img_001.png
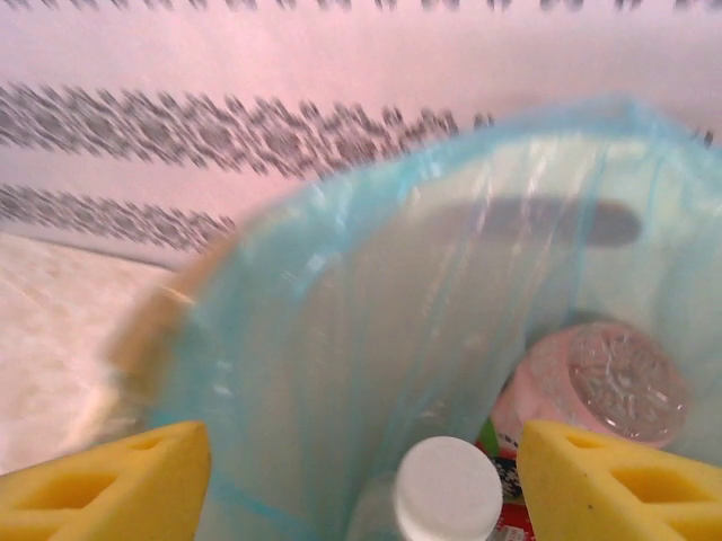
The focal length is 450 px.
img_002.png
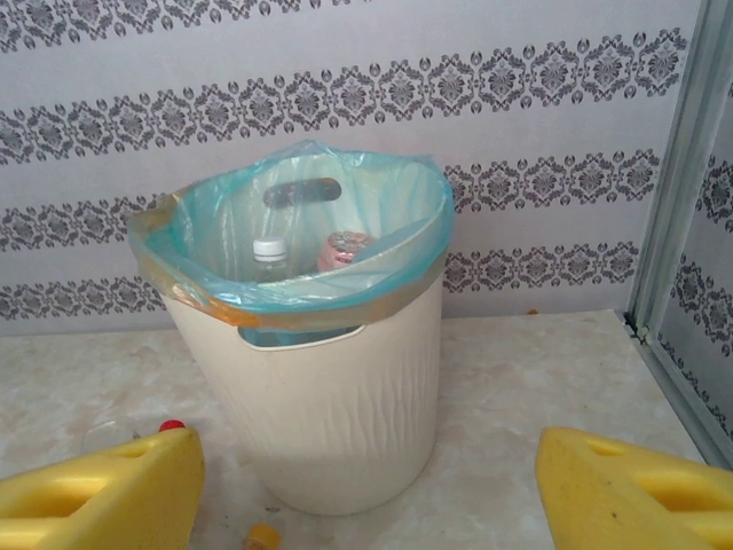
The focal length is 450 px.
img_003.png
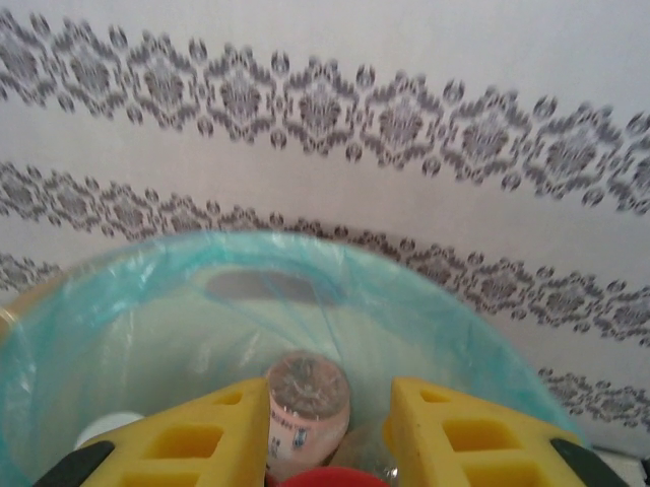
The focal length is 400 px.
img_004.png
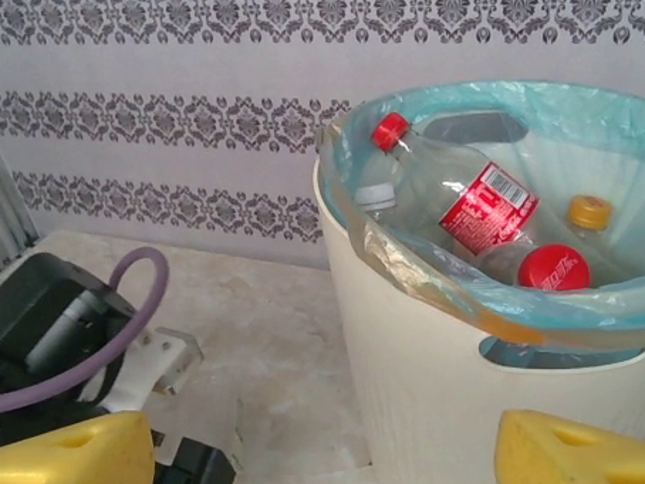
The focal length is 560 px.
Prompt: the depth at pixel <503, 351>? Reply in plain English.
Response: Pixel <503, 351> sits 294 millimeters from the camera.

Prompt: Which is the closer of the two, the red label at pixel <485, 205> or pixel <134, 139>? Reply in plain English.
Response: Out of the red label at pixel <485, 205> and pixel <134, 139>, closest to the camera is the red label at pixel <485, 205>.

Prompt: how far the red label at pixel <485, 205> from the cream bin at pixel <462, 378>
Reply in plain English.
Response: In the real scene, the red label at pixel <485, 205> and the cream bin at pixel <462, 378> are separated by 138 millimeters, point to point.

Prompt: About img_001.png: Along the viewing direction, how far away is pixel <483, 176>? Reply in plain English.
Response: The distance between the lens and pixel <483, 176> is 169 millimeters.

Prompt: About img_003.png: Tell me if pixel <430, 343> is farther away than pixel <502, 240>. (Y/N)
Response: N

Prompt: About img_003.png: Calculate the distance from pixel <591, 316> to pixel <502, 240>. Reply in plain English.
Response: The estimated distance from pixel <502, 240> to pixel <591, 316> is 122 millimeters.

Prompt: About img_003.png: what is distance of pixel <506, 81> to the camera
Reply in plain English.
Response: The distance between the lens and pixel <506, 81> is 254 millimeters.

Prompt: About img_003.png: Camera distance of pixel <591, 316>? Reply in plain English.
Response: The distance between the lens and pixel <591, 316> is 360 millimeters.

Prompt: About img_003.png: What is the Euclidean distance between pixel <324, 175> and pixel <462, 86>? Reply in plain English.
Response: In the real scene, pixel <324, 175> and pixel <462, 86> are separated by 119 millimeters, point to point.

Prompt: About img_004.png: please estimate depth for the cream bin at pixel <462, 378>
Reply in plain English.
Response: The estimated depth of the cream bin at pixel <462, 378> from the camera is 308 millimeters.

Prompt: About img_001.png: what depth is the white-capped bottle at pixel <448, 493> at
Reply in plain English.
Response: From where the picture was taken, the white-capped bottle at pixel <448, 493> is about 129 millimeters away.

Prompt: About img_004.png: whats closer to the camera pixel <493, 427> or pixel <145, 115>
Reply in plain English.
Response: Checking pixel <493, 427> against pixel <145, 115>, the one with less depth is pixel <493, 427>.

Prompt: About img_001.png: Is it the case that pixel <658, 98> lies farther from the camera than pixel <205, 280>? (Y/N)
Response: Y

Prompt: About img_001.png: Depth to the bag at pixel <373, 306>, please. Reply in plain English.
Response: In camera coordinates, the bag at pixel <373, 306> has a depth of 184 millimeters.

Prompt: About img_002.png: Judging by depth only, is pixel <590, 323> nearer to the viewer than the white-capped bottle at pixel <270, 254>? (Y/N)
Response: N

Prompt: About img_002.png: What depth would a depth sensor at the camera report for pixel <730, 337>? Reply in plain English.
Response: Judging by eye, pixel <730, 337> is 514 millimeters from the camera.

